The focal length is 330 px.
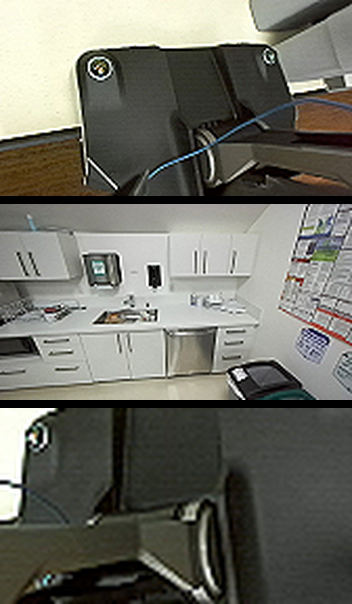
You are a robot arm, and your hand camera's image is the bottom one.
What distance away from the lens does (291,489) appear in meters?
0.401

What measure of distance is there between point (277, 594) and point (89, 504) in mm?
322

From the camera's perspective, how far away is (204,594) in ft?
1.228

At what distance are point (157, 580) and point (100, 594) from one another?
0.067 metres

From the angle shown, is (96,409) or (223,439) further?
(96,409)

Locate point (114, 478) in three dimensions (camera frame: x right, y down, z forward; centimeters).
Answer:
(-10.2, -4.5, 53.6)

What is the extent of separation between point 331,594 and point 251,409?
244 mm

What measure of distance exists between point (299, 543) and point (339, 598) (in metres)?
0.069

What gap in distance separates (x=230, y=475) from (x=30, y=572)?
0.292 meters

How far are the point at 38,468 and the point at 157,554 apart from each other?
405mm

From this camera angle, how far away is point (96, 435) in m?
0.564

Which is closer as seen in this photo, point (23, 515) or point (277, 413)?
point (277, 413)

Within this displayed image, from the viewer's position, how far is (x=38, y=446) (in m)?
0.615

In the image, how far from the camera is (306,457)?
1.316ft

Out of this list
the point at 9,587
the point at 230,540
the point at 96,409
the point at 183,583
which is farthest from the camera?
the point at 96,409

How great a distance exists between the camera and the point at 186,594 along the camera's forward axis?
373 millimetres

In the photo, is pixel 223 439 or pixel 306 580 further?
pixel 223 439

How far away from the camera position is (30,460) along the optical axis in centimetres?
62.7

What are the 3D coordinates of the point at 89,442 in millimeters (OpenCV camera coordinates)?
(-154, -112, 568)

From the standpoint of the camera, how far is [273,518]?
402 millimetres

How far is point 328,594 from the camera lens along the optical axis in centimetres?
37.4

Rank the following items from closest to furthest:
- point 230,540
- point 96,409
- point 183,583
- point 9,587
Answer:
point 9,587 < point 183,583 < point 230,540 < point 96,409

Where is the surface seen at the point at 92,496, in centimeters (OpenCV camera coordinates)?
(-13.9, -1.5, 54.4)
